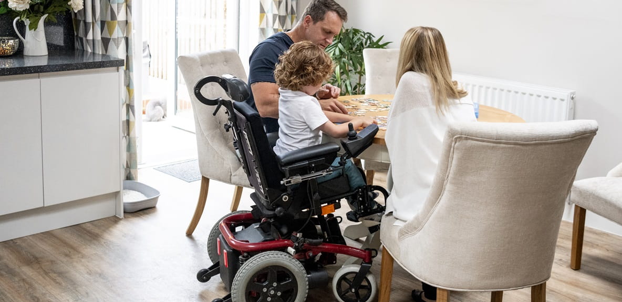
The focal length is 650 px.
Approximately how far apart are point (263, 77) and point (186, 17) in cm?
233

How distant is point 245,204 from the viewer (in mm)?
3818

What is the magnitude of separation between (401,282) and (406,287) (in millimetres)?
47

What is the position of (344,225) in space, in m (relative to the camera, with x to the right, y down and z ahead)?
(0.18, 0.41, 3.54)

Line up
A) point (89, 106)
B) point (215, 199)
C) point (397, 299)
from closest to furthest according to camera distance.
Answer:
point (397, 299) → point (89, 106) → point (215, 199)

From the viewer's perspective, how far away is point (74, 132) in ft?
10.7

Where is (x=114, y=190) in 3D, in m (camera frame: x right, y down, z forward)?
(-1.04, 0.21, 3.49)

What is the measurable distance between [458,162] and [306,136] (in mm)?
797

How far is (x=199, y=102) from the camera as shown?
301cm

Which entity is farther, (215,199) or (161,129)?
(161,129)

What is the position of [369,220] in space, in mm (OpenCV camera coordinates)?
(242, 291, 2722)

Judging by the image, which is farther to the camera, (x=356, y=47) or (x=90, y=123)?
(x=356, y=47)

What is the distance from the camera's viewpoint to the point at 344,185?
254 cm

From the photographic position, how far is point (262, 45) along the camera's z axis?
9.70 ft

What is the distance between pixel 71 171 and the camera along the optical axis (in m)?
3.30

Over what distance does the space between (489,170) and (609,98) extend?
207 cm

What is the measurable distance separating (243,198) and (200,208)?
2.14ft

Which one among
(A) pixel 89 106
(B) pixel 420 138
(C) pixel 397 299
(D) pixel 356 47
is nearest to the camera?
(B) pixel 420 138

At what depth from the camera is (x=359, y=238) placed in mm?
3218

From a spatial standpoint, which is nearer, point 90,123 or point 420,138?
point 420,138

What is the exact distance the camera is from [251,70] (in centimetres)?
292

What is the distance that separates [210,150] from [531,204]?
163cm

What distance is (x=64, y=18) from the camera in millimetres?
3717
